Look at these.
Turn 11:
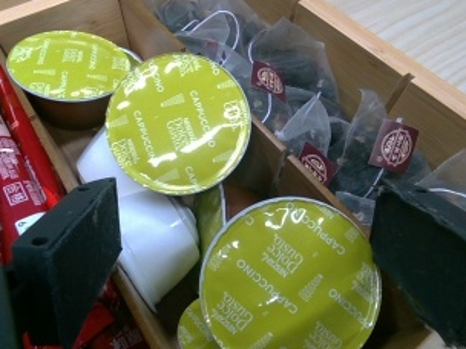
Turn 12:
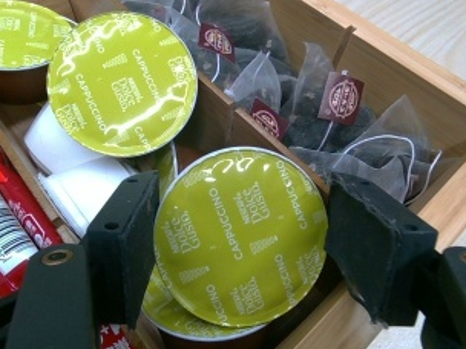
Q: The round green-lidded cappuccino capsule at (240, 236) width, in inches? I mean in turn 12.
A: roughly 1.8 inches
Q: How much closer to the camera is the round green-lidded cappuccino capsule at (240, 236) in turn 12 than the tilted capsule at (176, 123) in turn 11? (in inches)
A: 1.4 inches
